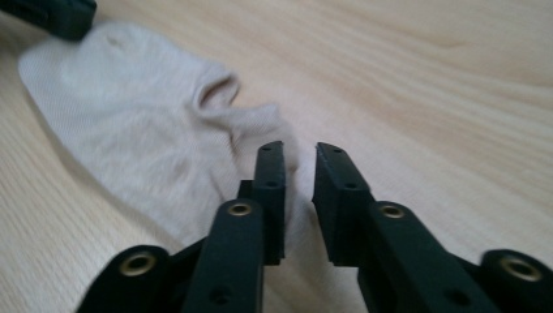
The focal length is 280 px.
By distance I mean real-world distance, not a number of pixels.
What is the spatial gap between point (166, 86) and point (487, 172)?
6.16 inches

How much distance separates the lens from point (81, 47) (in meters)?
0.166

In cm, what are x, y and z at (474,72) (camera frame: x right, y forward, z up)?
(10.8, 15.3, 4.6)

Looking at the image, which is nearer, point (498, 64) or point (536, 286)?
point (536, 286)

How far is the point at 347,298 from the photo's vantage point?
0.097 m

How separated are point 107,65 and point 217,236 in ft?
0.475

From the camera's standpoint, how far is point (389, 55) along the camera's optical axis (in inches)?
6.39

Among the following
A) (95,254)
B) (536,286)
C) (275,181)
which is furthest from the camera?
(95,254)

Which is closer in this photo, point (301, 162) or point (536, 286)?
point (536, 286)

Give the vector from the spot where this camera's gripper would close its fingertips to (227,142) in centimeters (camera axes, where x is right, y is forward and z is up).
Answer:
(-3.0, 1.3, 1.2)

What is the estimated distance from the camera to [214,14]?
0.189m

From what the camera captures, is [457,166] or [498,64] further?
[498,64]

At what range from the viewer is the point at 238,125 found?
127 millimetres

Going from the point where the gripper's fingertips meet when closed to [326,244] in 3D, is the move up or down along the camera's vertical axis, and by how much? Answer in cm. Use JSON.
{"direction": "down", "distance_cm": 1.8}

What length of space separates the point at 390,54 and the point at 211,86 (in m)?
0.103

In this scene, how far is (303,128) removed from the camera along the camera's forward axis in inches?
5.33

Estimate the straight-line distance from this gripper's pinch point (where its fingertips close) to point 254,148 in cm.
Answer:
2.3

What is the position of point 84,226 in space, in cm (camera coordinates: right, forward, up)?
(-7.7, 11.3, -2.8)

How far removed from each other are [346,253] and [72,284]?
98mm

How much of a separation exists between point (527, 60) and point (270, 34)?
0.146 meters

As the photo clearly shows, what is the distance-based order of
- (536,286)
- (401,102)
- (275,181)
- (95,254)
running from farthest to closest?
(401,102)
(95,254)
(275,181)
(536,286)

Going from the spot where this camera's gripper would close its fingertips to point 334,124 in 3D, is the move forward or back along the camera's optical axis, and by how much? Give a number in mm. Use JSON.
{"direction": "forward", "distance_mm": 24}

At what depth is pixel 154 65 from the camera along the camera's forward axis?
160mm

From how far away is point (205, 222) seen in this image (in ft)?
0.314

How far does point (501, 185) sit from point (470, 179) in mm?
12

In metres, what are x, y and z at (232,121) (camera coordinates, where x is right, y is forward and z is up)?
(-0.019, 0.128, 0.015)

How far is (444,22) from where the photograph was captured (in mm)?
177
